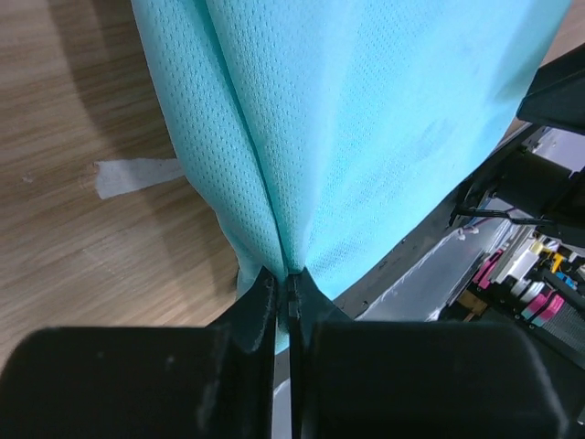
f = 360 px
Right now, the green t-shirt at x=366, y=119 is 0.067 m from the gripper tips.
